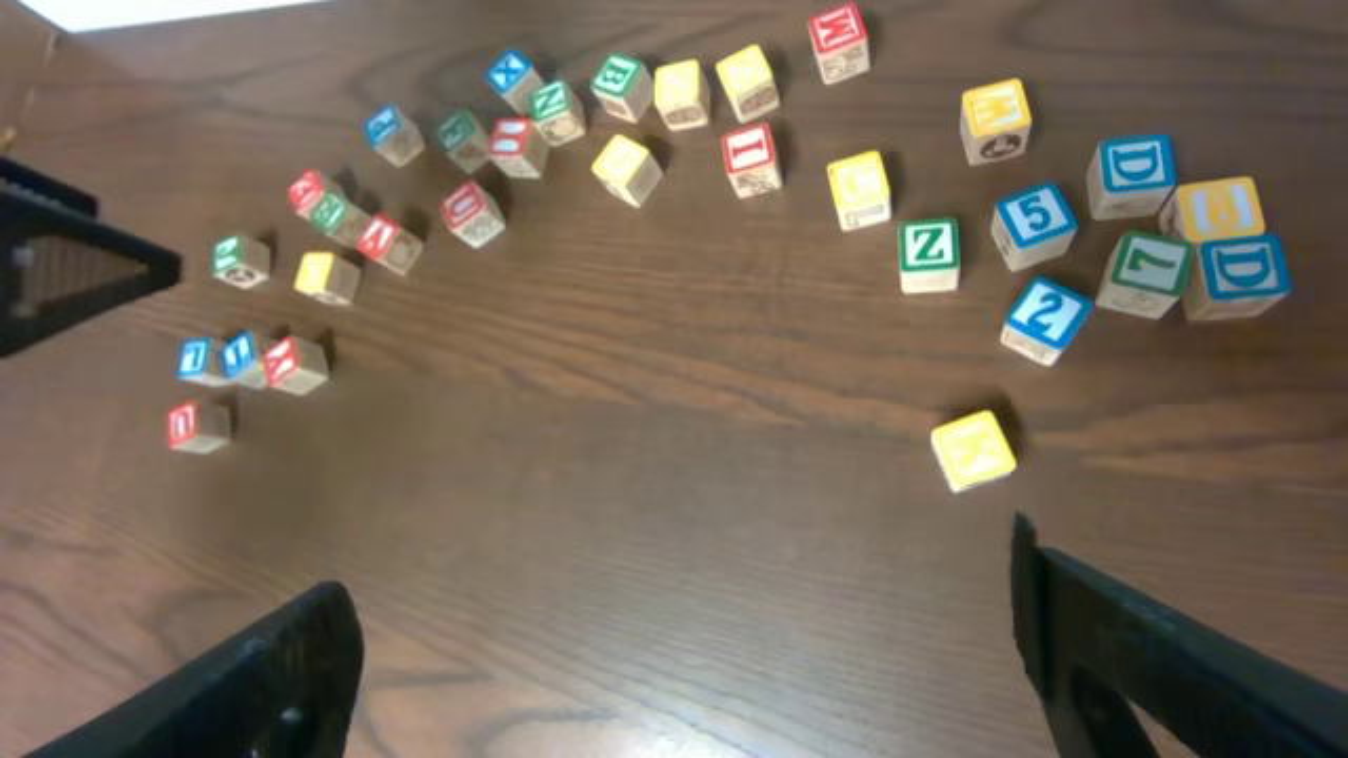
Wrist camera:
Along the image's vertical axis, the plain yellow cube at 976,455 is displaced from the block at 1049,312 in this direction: down.
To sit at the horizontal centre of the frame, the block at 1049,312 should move left.
